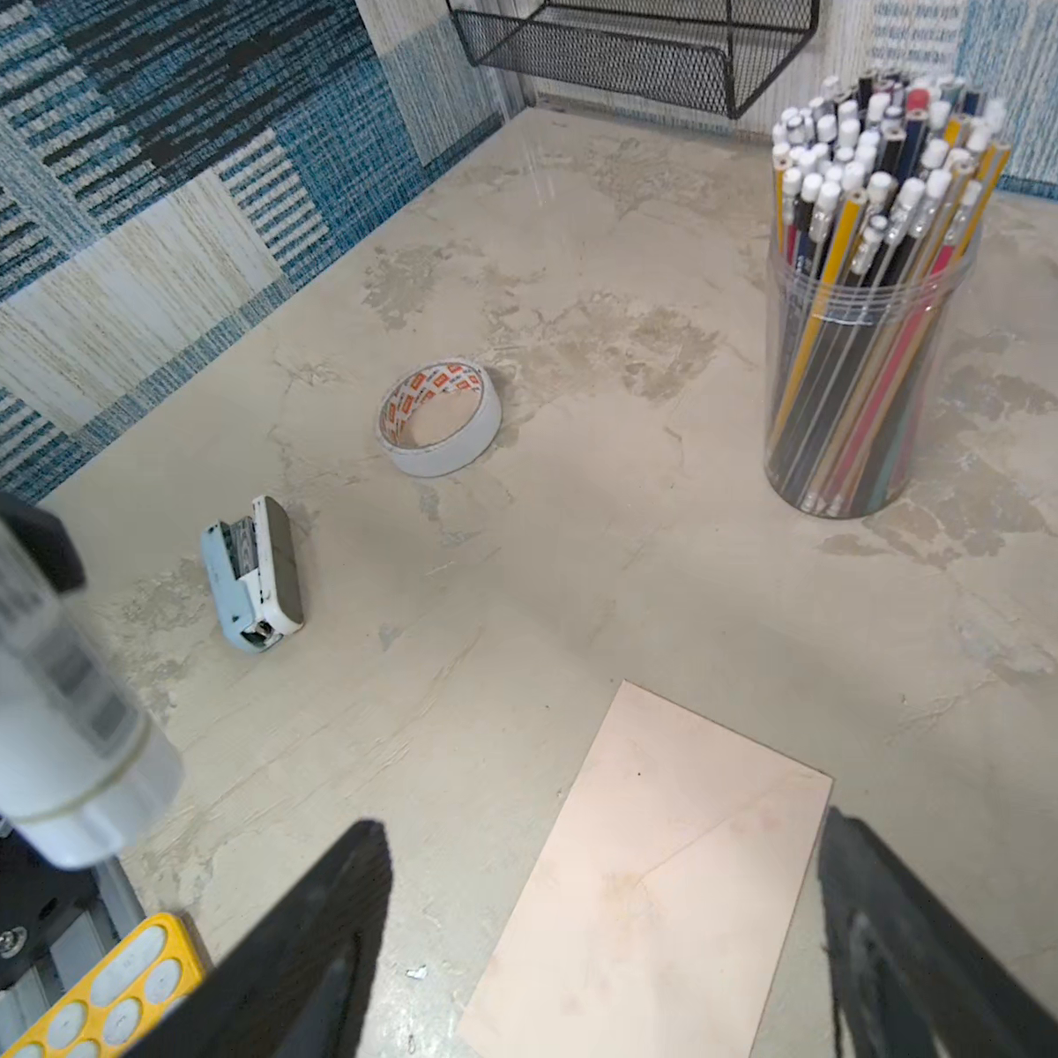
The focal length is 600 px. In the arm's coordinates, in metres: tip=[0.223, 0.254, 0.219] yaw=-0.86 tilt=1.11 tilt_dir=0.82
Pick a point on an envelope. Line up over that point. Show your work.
Envelope: at (637, 953)
Going straight down, the gripper lands at: (698, 939)
Offset right in the image ≈ -0.027 m
Offset up in the image ≈ -0.004 m
Image right, in the arm's axes = (cos(yaw), sin(yaw)) = (cos(-0.86), sin(-0.86)) = (0.652, -0.758)
Image up, in the arm's axes = (-sin(yaw), cos(yaw)) = (0.758, 0.652)
Move = offset right × image right + offset up × image up = -0.027 × (0.652, -0.758) + (-0.004) × (0.758, 0.652) = (-0.021, 0.018) m
Goal = tip + move = (0.223, 0.254) + (-0.021, 0.018) = (0.202, 0.272) m
Distance to move = √((-0.021)² + 0.018²) = 0.028 m
Lined up already (within 0.02 m)? 0.028 ≥ 0.02, so no
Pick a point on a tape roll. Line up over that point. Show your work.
Tape roll: at (431, 383)
Going straight down, the gripper lands at: (698, 939)
Offset right in the image ≈ -0.174 m
Offset up in the image ≈ 0.344 m
Image right, in the arm's axes = (cos(yaw), sin(yaw)) = (cos(-0.86), sin(-0.86)) = (0.652, -0.758)
Image up, in the arm's axes = (-sin(yaw), cos(yaw)) = (0.758, 0.652)
Move = offset right × image right + offset up × image up = -0.174 × (0.652, -0.758) + 0.344 × (0.758, 0.652) = (0.147, 0.356) m
Goal = tip + move = (0.223, 0.254) + (0.147, 0.356) = (0.370, 0.610) m
Distance to move = √(0.147² + 0.356²) = 0.385 m
Lined up already (within 0.02 m)? 0.385 ≥ 0.02, so no
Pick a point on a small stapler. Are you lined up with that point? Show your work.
Small stapler: at (249, 563)
Going straight down, the gripper lands at: (698, 939)
Offset right in the image ≈ -0.271 m
Offset up in the image ≈ 0.195 m
Image right, in the arm's axes = (cos(yaw), sin(yaw)) = (cos(-0.86), sin(-0.86)) = (0.652, -0.758)
Image up, in the arm's axes = (-sin(yaw), cos(yaw)) = (0.758, 0.652)
Move = offset right × image right + offset up × image up = -0.271 × (0.652, -0.758) + 0.195 × (0.758, 0.652) = (-0.029, 0.333) m
Goal = tip + move = (0.223, 0.254) + (-0.029, 0.333) = (0.194, 0.587) m
Distance to move = √((-0.029)² + 0.333²) = 0.334 m
Lined up (within 0.02 m)? 0.334 ≥ 0.02, so no
